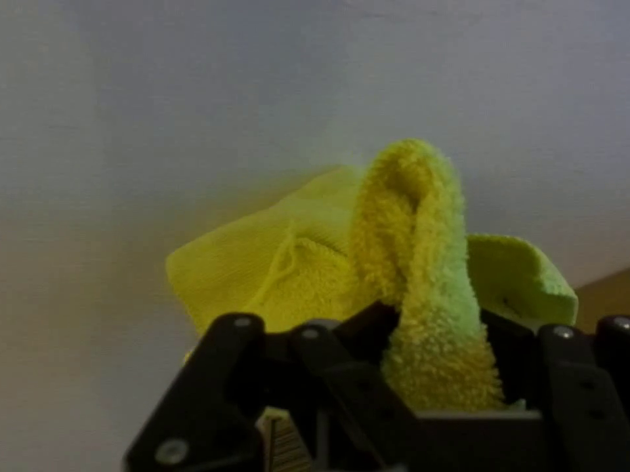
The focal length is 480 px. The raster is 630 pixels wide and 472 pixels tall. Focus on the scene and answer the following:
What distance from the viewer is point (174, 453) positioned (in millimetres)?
84

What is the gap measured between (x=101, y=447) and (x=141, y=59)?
324mm

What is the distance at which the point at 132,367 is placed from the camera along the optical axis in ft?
1.185

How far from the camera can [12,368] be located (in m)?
0.359

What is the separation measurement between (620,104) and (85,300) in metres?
0.353

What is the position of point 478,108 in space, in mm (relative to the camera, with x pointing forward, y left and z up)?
(269, -92, 72)

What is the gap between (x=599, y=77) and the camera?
0.262m

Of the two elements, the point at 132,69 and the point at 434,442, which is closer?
the point at 434,442

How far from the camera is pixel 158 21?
0.242 m

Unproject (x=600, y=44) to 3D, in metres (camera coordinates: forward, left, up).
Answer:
(0.253, -0.151, 0.101)

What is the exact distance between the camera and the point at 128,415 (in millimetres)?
388

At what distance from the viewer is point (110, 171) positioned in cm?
28.2

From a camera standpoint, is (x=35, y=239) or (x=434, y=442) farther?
(x=35, y=239)

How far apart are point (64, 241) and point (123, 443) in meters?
0.198

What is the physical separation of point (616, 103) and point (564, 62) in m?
0.043

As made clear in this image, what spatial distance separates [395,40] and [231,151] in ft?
0.353

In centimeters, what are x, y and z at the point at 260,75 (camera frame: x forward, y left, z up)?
(25.7, 2.9, 8.5)

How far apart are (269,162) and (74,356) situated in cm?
21.2

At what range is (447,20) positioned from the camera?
0.245 m

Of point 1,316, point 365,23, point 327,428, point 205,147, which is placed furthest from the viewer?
point 1,316

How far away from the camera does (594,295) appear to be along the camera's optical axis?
33.0 cm

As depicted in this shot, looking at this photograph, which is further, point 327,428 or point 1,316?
point 1,316

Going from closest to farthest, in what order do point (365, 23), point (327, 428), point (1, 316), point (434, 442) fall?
1. point (434, 442)
2. point (327, 428)
3. point (365, 23)
4. point (1, 316)
